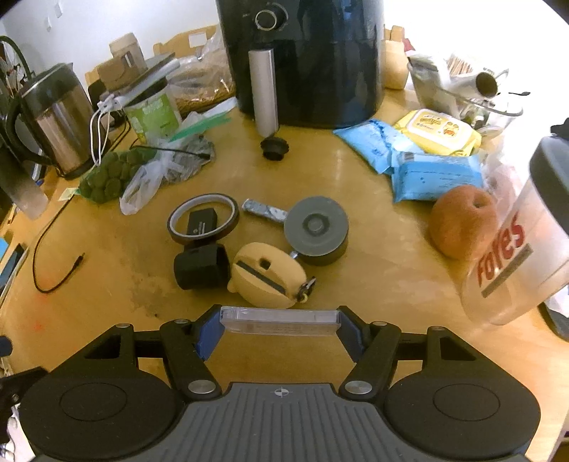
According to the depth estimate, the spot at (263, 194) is 32.8 centimeters from the camera.
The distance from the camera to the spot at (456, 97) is 27.1 centimeters.
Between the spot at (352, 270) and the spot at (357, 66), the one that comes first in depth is the spot at (352, 270).
